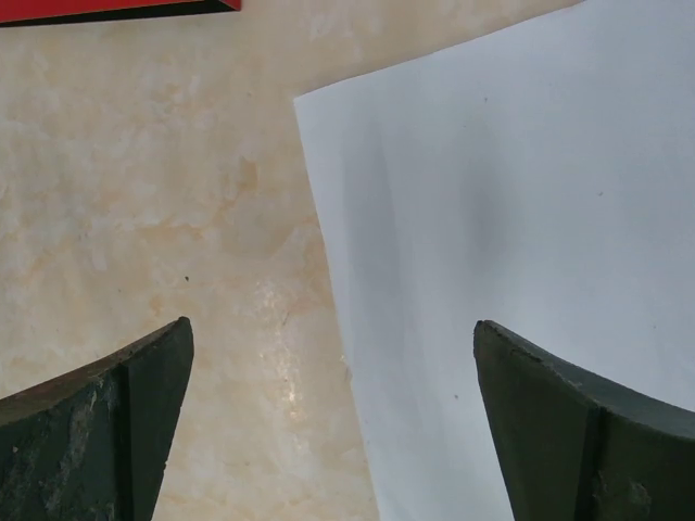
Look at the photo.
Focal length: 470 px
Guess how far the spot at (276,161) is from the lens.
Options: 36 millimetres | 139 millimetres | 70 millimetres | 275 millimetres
275 millimetres
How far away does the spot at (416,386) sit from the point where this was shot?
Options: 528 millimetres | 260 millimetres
260 millimetres
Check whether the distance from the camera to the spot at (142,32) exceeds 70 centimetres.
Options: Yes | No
No
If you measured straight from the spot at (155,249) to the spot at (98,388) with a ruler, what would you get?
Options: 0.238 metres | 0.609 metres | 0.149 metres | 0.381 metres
0.238 metres
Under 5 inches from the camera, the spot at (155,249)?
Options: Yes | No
No
